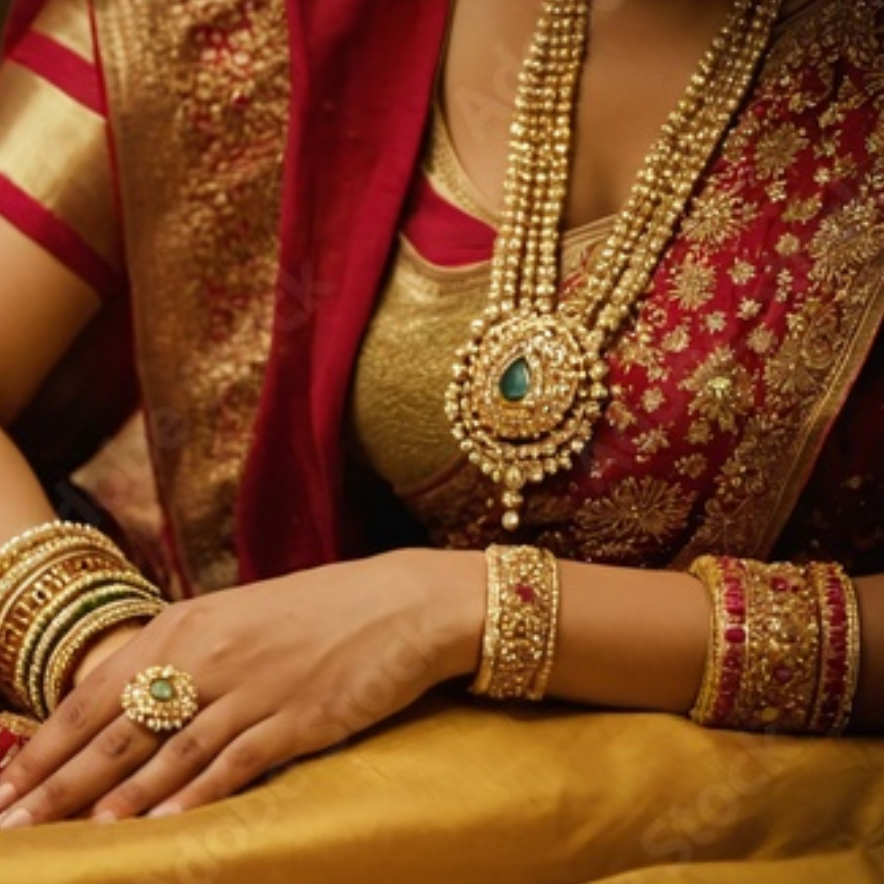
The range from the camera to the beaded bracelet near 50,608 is 89.1 centimetres.
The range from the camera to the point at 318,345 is 93.9 centimetres.
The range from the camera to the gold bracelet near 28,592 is 89.8 centimetres.
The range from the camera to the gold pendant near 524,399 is 89.1 centimetres.
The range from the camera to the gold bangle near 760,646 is 84.0 centimetres.
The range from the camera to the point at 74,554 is 90.5 centimetres.
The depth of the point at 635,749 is 82.7 centimetres.
